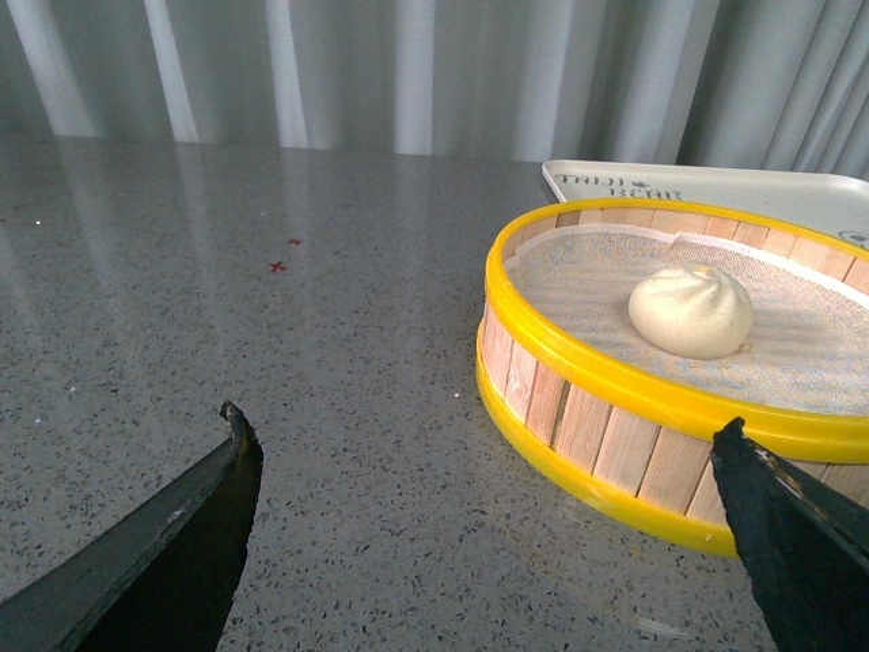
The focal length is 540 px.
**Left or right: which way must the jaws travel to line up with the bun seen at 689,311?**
Right.

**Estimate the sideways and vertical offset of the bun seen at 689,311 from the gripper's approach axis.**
Right: 115 mm; down: 52 mm.

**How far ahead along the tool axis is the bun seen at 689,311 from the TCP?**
154 mm.

